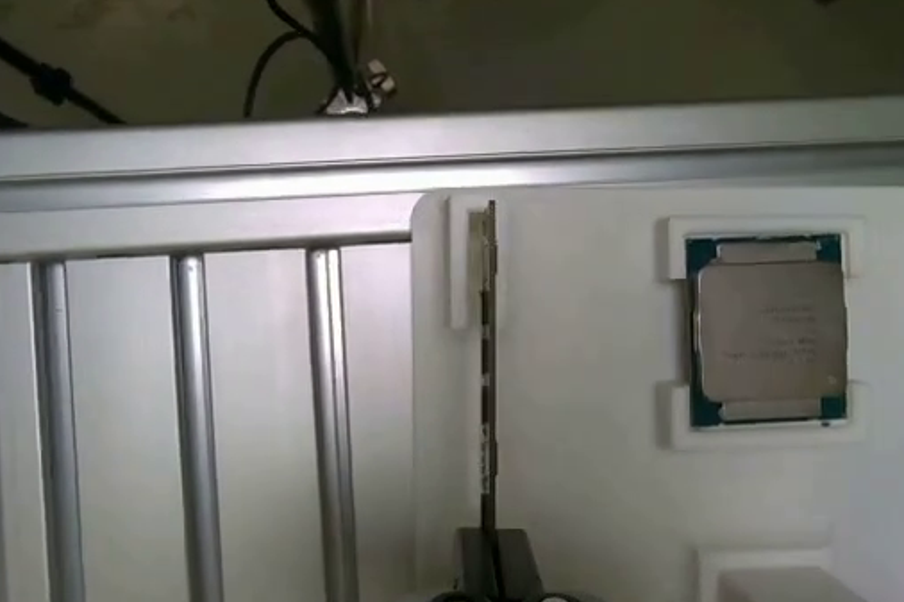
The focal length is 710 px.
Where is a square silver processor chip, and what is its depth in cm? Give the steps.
Location: (769, 318)
Endpoints: (770, 243), (770, 418)
Size in the image = 418 − 243 = 175 px
True size ≈ 4.9 cm
Depth = focal length × true size ÷ size in the image = 710 × 4.9 ÷ 175 = 19.9 cm
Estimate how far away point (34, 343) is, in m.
0.202
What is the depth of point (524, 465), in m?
0.201
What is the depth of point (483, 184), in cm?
21.2
